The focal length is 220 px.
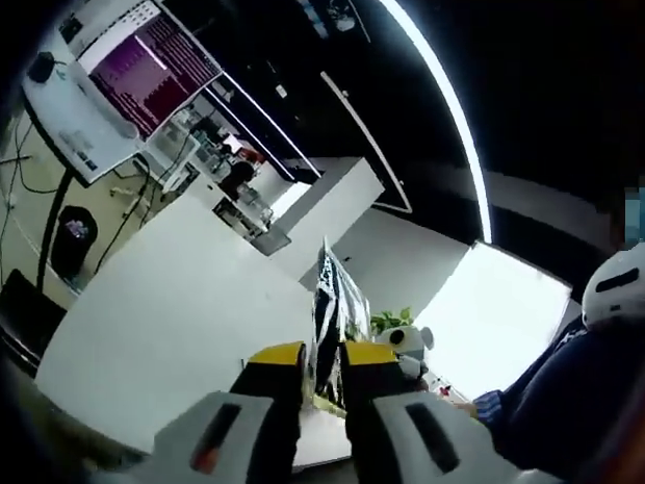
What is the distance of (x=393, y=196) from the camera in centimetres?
393.6

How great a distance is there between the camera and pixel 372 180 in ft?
11.432

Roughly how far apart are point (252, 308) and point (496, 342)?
264.8cm

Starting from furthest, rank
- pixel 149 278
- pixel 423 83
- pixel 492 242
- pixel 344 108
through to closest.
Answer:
pixel 344 108 > pixel 492 242 > pixel 423 83 > pixel 149 278

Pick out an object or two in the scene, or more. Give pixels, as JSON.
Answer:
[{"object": "black bin", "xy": [76, 227]}, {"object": "purple-lit monitor", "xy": [144, 60]}]

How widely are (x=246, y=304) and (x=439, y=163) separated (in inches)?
106.17

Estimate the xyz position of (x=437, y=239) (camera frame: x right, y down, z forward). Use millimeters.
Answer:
(1867, -35, 3226)

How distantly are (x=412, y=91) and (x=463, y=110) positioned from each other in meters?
0.692

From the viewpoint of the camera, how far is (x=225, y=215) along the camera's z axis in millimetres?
3223

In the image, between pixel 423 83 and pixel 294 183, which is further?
pixel 294 183

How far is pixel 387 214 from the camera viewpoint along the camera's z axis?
4.371 meters

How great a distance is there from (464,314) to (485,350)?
0.559m

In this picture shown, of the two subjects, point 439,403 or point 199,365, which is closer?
point 439,403

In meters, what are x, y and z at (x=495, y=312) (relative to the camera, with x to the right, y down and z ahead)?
(2.091, 0.854, 1.936)

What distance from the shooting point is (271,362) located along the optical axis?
0.085 meters

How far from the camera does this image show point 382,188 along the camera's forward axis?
11.846ft

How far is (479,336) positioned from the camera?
6.257 feet

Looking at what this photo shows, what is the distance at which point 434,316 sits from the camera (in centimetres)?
243.7
